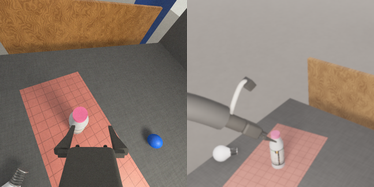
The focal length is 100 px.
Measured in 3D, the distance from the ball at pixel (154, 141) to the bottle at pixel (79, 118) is 0.263 m.
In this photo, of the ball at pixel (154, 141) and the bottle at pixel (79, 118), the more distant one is the ball.
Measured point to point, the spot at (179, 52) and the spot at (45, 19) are 0.761 m apart.
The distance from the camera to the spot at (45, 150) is 0.269 m.
